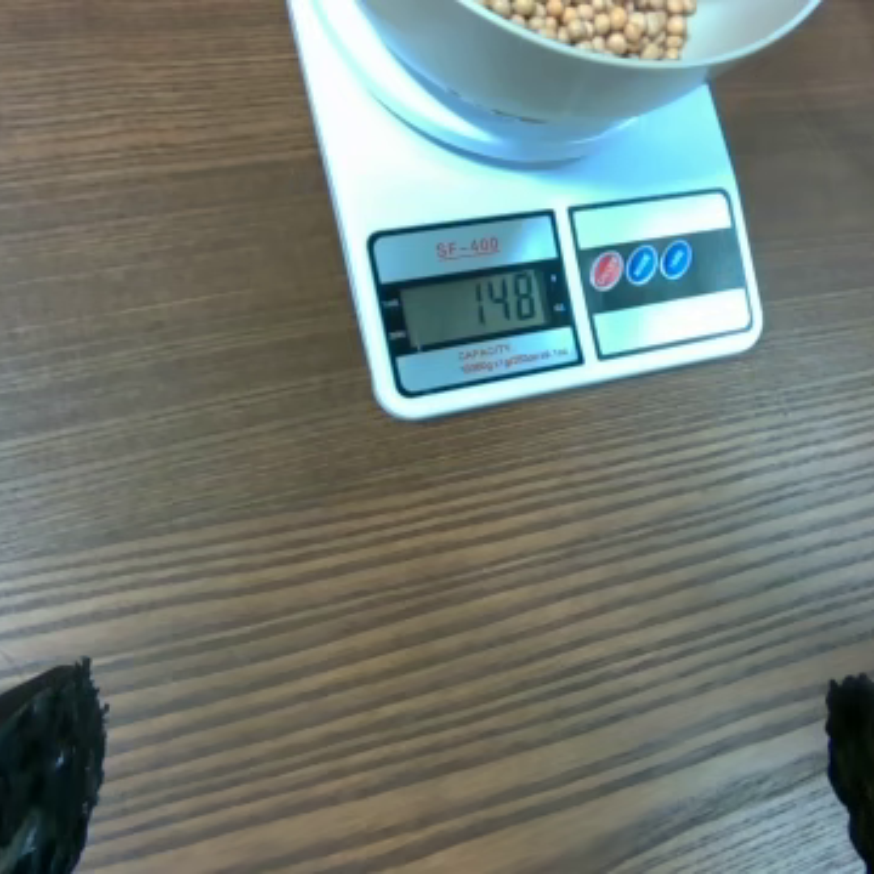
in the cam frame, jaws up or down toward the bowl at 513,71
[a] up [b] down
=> a
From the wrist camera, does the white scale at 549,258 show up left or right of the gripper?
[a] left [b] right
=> b
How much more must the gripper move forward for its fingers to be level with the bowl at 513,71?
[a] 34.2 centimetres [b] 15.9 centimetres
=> b
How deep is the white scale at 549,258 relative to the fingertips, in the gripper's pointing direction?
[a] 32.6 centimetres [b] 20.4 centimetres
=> b
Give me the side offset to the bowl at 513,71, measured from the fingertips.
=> 0.7 centimetres right
